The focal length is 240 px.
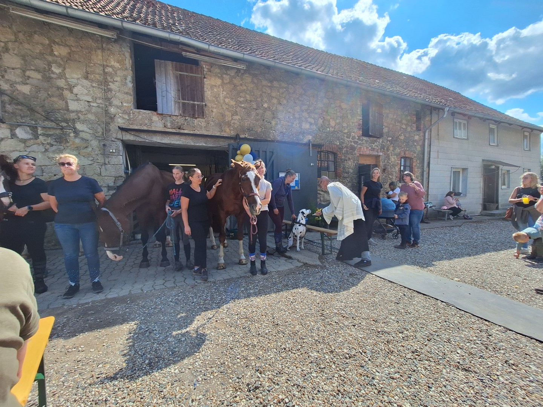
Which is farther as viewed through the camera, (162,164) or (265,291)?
(162,164)

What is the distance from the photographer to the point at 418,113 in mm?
10945

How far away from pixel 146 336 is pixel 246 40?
10.3 metres

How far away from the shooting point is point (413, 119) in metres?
10.8

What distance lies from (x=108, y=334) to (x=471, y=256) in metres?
6.53

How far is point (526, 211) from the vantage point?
5.12 metres

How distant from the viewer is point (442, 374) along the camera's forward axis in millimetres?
1910

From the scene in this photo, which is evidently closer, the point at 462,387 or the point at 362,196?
the point at 462,387

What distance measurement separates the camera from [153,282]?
150 inches

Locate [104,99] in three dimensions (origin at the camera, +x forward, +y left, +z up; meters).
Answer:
(6.00, 4.19, 2.61)

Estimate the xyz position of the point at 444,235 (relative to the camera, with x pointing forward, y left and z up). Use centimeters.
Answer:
(741, -533, -99)

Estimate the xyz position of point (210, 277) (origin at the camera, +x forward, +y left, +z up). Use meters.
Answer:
(3.99, 1.01, -1.23)

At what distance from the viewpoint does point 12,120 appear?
5.37 m

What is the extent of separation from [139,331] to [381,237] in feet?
21.3

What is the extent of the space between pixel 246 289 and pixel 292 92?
706cm

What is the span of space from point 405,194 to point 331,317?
13.9ft

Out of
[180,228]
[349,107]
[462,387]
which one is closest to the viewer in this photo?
[462,387]

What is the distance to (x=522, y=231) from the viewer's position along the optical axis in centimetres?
462

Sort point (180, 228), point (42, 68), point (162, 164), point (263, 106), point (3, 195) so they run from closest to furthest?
point (3, 195) → point (180, 228) → point (42, 68) → point (263, 106) → point (162, 164)

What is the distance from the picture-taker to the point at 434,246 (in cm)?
605

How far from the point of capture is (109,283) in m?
3.77

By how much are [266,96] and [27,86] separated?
595 centimetres

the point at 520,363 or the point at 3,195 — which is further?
the point at 3,195
